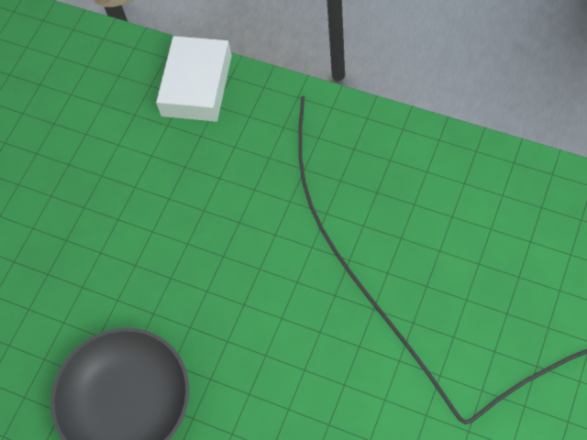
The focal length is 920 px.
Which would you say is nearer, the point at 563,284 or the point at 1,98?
the point at 563,284

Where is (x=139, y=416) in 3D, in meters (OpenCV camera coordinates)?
(-0.118, 0.151, 0.708)

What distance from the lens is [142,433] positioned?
0.702 m

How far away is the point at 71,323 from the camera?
75.0 centimetres

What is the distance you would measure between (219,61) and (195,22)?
3.997 feet

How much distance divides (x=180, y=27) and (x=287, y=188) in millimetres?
1289

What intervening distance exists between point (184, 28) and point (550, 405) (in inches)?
58.00

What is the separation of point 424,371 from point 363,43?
1323 millimetres

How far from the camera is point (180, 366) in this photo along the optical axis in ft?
2.312

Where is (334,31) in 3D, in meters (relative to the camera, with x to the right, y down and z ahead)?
(0.078, -0.358, 1.755)

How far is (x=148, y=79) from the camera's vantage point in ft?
2.781

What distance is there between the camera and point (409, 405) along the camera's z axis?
0.700 m

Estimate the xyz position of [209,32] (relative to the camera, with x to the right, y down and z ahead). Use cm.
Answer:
(-18.0, -40.2, 198.1)

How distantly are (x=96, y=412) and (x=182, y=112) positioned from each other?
0.270 metres

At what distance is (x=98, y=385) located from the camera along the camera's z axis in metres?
0.721

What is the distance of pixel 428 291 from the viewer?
73.9 centimetres

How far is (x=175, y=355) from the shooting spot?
2.323 feet

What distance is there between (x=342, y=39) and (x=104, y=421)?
121.5 centimetres

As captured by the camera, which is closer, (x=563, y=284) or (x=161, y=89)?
(x=563, y=284)

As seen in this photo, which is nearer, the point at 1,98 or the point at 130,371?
the point at 130,371

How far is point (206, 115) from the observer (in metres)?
0.815
